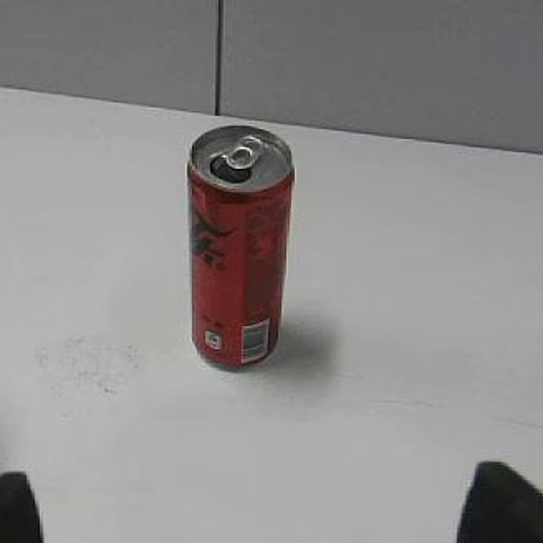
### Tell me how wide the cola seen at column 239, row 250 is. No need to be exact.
5 centimeters

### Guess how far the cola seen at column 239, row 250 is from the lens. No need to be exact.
42 centimeters

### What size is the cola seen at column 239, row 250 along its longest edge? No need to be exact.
14 centimeters

